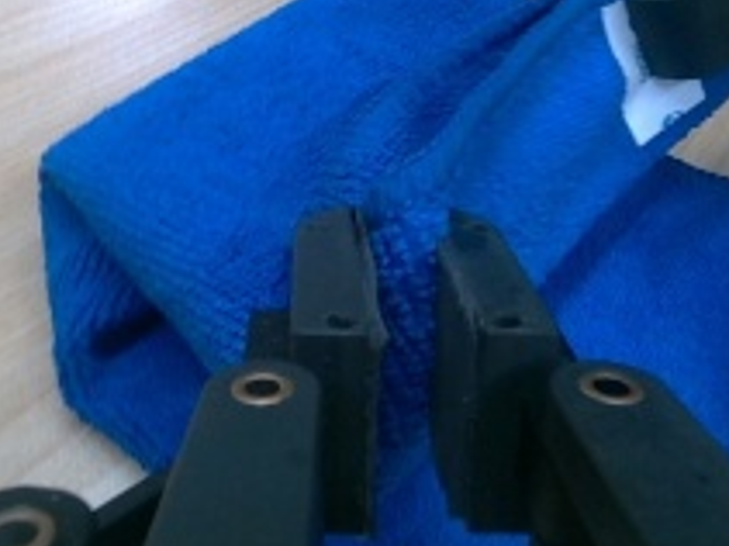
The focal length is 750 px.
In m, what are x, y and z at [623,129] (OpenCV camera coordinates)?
(0.051, -0.029, 0.151)

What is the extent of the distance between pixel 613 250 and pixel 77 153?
0.123 meters

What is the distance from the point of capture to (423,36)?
0.615 ft

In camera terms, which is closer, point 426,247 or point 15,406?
point 426,247

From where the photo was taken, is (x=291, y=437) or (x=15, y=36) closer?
(x=291, y=437)

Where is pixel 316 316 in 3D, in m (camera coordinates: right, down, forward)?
(-0.005, 0.004, 0.080)

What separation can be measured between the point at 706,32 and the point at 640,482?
0.115 meters

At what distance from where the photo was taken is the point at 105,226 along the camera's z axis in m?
0.138

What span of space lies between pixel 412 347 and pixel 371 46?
0.109 m

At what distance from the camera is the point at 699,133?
220 millimetres

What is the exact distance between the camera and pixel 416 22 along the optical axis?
19.0 cm

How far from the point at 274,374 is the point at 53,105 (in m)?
0.147

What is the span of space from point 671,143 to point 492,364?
0.348ft

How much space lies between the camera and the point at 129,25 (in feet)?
0.686

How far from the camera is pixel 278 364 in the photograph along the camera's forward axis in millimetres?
74

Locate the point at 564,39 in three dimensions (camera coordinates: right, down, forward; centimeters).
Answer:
(3.8, -4.5, 14.3)

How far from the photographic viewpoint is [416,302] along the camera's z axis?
0.314ft

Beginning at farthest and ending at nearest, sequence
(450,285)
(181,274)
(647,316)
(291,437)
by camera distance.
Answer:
1. (647,316)
2. (181,274)
3. (450,285)
4. (291,437)

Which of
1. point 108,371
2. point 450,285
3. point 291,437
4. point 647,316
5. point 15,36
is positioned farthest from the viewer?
point 15,36

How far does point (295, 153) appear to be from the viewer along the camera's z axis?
0.505 ft

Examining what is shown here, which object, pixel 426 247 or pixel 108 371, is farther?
pixel 108 371

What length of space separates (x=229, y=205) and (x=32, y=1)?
12.3 centimetres

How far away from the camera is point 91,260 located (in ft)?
0.475
